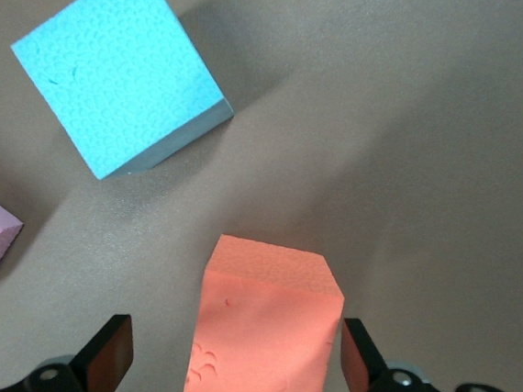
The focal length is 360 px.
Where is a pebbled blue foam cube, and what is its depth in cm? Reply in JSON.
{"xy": [115, 64], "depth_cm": 13.2}
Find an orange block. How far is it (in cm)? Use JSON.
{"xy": [272, 300], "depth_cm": 14.6}
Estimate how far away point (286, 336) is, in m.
0.148
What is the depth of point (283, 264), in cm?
17.2
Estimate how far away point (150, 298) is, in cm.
21.0
